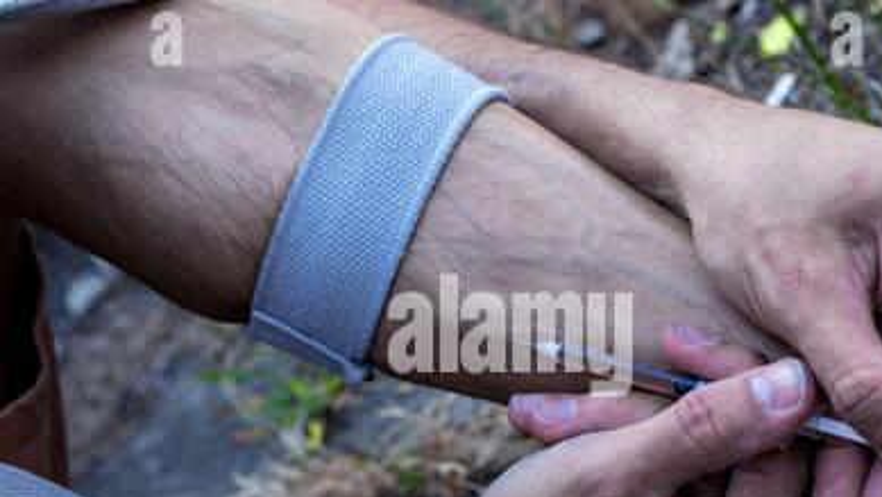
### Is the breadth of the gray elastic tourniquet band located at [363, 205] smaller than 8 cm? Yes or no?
Yes

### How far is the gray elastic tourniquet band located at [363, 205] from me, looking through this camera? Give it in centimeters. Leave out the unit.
70.2

